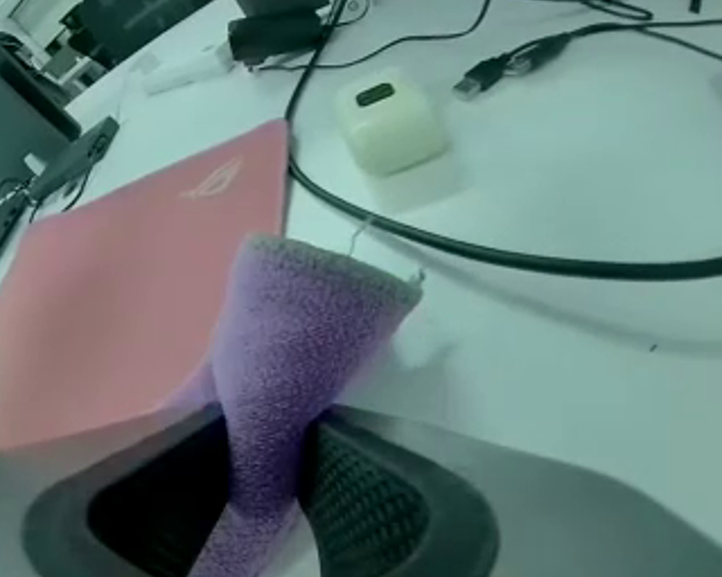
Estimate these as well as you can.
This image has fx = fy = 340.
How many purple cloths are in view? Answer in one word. One
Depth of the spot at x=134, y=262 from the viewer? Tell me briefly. The depth is 21.1 cm.
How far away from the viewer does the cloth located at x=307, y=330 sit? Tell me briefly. Roughly 8.8 cm.
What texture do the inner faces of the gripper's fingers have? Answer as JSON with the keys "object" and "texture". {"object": "gripper fingers", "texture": "bumpy grid"}
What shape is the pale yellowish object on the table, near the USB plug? A cube with rounded corners
